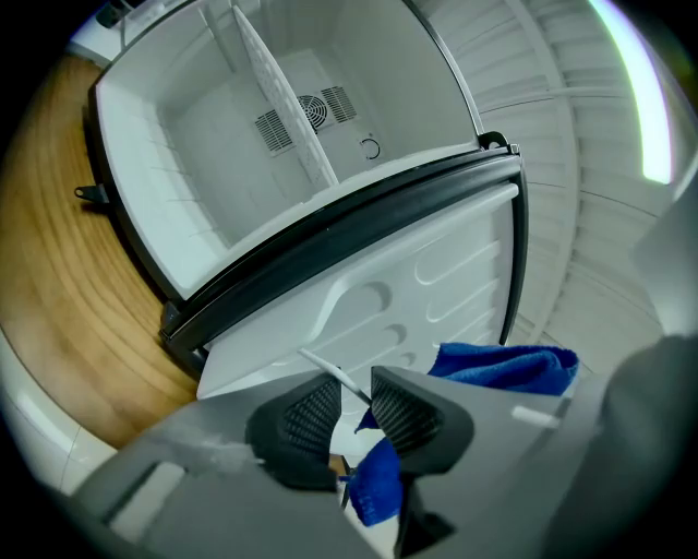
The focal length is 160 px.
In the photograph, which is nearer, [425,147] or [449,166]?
[449,166]

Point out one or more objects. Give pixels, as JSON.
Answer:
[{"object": "cloth", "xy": [377, 479]}]

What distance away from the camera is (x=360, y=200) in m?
0.116

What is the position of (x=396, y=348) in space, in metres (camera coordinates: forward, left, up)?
(0.195, -0.051, -0.081)

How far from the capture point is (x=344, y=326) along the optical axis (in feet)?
0.525

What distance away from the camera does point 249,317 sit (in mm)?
127

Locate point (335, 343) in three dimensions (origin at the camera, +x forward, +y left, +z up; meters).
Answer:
(0.166, 0.021, -0.063)

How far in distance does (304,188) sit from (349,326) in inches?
11.90

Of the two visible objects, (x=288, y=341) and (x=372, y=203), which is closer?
(x=288, y=341)

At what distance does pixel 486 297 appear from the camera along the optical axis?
207 mm

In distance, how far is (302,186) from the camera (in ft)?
1.005

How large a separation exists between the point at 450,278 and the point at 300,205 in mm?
179

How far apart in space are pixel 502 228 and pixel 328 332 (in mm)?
243

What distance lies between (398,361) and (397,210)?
0.188m

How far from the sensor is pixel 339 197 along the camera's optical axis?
0.485 ft

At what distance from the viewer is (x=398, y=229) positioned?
0.418 ft

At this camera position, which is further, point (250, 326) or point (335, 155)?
point (335, 155)

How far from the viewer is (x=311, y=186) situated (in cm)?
31.1
